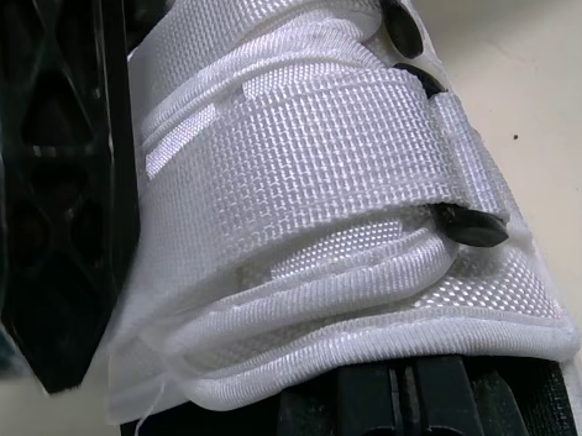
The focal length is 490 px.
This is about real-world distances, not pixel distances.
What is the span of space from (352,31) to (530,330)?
0.06m

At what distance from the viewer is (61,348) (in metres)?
0.08

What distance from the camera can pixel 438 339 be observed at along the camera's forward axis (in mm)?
62

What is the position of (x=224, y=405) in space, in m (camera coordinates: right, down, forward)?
(-0.009, 0.026, 0.066)

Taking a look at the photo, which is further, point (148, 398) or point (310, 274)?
point (148, 398)

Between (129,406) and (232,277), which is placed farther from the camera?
(129,406)

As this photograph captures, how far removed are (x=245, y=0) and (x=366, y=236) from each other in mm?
48

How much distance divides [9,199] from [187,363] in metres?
0.03

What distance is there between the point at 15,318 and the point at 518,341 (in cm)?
7.0

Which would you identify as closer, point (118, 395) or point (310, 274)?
point (310, 274)

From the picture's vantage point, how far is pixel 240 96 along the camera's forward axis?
8.1 centimetres

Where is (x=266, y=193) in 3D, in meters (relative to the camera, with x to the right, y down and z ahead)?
(-0.003, -0.003, 0.068)

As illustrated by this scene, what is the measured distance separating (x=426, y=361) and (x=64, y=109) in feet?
0.21

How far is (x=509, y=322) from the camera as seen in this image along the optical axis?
6.6 cm

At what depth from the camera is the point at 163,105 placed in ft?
0.30

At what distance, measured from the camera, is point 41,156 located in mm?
70

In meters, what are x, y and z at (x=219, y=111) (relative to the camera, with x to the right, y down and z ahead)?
(-0.011, -0.017, 0.081)

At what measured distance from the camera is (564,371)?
0.234 ft

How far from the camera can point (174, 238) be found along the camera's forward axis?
3.05 inches

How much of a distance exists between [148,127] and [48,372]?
0.04m

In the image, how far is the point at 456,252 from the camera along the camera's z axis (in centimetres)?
6.7
